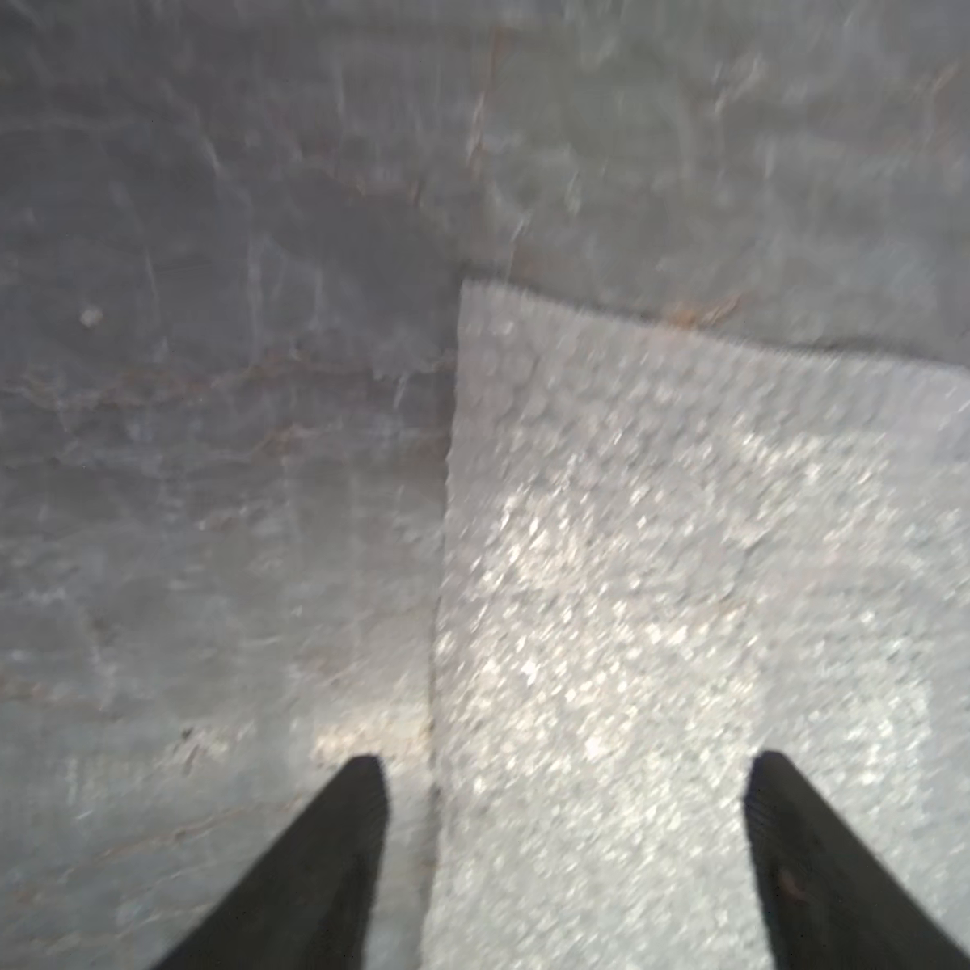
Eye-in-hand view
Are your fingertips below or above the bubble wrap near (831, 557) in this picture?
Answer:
Below
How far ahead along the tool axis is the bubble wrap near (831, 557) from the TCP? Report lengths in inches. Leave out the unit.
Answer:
4.9
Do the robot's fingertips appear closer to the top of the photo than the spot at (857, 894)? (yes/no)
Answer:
Yes
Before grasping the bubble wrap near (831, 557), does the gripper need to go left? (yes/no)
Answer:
No
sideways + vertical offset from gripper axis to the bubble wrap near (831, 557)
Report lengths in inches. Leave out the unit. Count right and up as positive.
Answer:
[4.5, -1.6]
